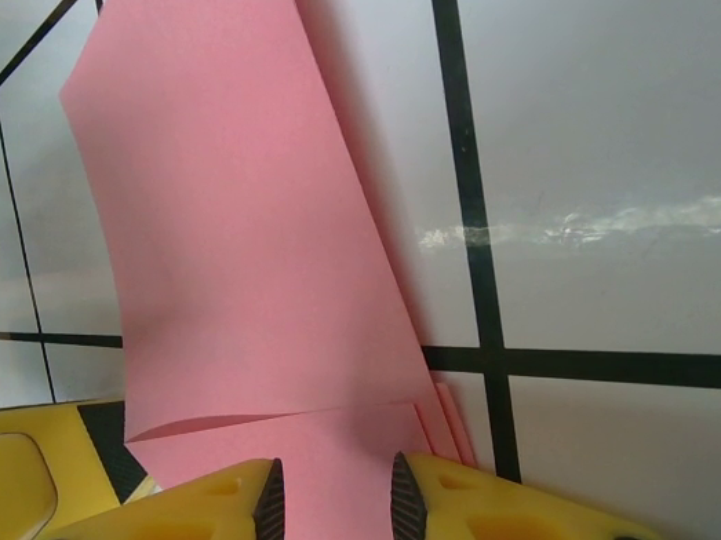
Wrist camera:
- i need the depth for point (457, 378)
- Around 3.4 in
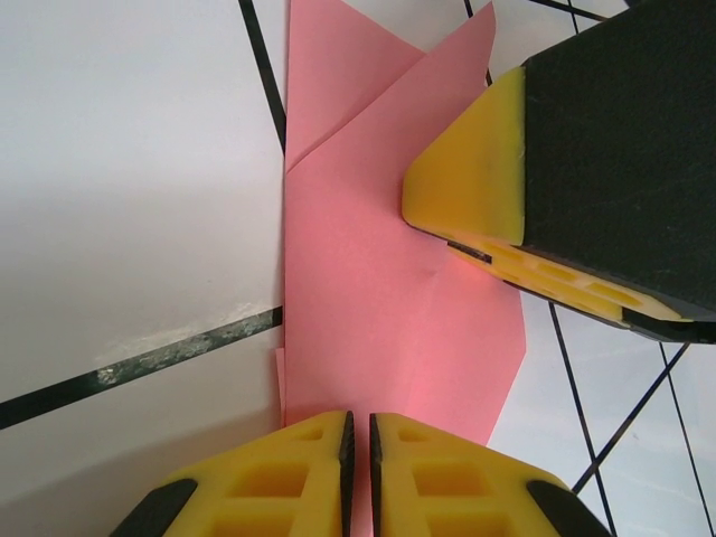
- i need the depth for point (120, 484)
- Around 3.0 in
